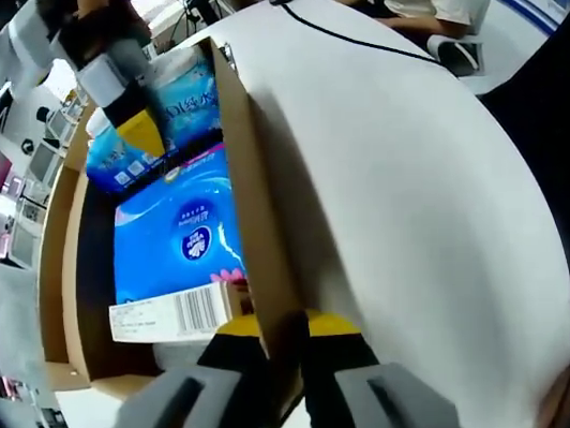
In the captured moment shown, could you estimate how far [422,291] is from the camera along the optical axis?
0.128 metres

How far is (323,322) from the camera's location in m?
0.095

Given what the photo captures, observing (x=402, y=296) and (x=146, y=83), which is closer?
(x=146, y=83)

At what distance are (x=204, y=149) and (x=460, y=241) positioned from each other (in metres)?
0.200

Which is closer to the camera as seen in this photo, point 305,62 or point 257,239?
point 257,239

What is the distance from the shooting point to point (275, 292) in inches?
4.28

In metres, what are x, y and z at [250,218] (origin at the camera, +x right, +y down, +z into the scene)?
(-0.017, 0.002, 0.111)

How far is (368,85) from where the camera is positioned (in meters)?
0.201

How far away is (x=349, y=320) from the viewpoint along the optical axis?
0.139 metres

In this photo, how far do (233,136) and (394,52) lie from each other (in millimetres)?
249

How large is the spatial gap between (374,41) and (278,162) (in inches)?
9.16

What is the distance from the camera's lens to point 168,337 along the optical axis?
10.3 cm

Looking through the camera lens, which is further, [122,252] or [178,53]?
[122,252]

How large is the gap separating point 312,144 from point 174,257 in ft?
0.481

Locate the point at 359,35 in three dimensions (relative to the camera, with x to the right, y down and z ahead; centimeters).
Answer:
(10.9, -25.7, 23.9)

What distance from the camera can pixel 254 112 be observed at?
23.5 centimetres

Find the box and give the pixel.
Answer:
[244,166]

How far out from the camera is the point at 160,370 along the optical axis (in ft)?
0.446
